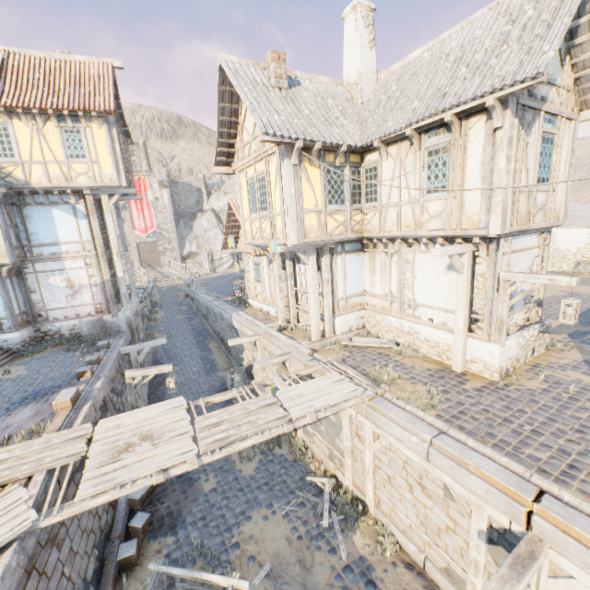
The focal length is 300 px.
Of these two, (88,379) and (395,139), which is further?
(88,379)

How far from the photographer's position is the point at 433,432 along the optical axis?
6180mm

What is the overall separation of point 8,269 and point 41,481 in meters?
11.5

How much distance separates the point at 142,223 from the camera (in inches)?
1766

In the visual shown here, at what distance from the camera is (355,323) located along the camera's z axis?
12.0m

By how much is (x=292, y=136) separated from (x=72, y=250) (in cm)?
1194

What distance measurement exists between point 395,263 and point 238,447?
7847 mm

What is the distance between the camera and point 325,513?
8008 mm

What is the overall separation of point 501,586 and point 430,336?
6.50 meters

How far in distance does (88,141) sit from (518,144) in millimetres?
15751

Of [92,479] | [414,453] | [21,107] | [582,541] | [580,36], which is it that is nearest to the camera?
[582,541]

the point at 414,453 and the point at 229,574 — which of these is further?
the point at 229,574

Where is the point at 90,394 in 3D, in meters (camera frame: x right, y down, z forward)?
(-6.28, 3.05, 9.07)

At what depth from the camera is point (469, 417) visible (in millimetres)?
6781

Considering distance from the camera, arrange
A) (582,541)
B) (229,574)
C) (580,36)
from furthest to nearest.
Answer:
1. (580,36)
2. (229,574)
3. (582,541)

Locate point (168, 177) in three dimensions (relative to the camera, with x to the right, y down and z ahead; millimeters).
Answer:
(-19725, -18291, 45906)

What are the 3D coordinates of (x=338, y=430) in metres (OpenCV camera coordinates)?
(1.33, 4.10, 8.96)

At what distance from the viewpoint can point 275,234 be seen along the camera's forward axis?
33.5 ft

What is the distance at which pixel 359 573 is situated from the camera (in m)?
6.76

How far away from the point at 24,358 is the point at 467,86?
18.2 metres

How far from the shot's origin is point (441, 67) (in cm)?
848

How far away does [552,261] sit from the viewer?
21750mm

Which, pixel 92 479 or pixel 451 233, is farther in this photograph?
pixel 451 233
